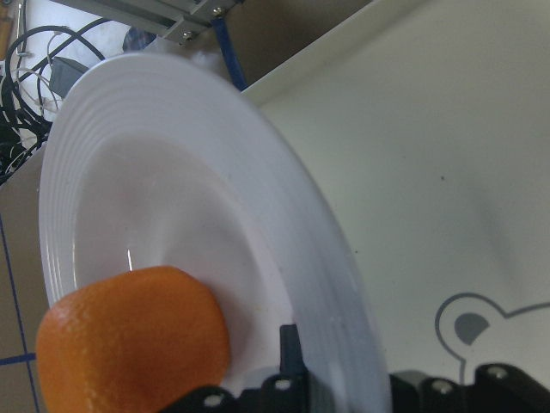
> I'm trying to tell which is farther from the camera, the surface at (x=183, y=28) or the surface at (x=258, y=170).
the surface at (x=183, y=28)
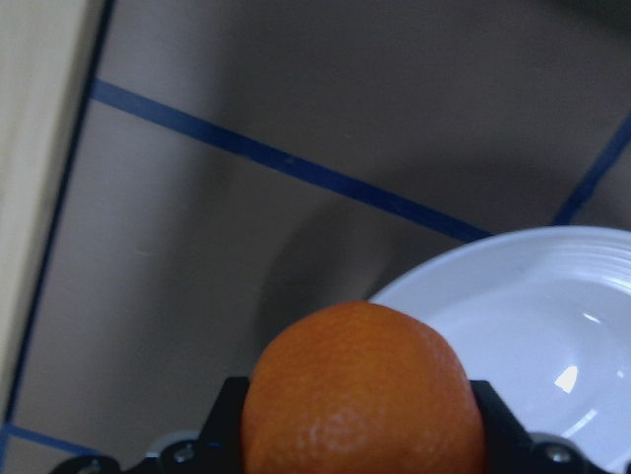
> I'm trying to tell which is farther from the camera, the surface at (x=327, y=123) or the surface at (x=371, y=340).
the surface at (x=327, y=123)
